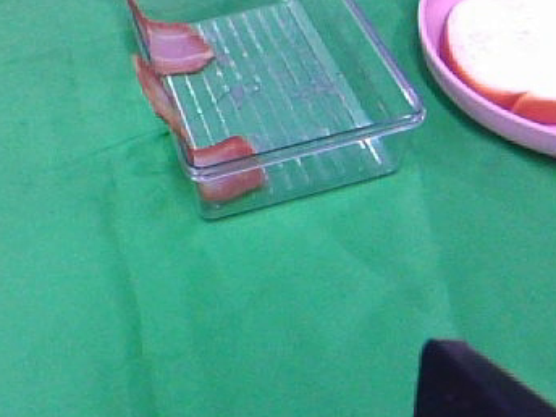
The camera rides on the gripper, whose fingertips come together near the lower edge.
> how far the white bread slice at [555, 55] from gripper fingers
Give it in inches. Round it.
roughly 17 inches
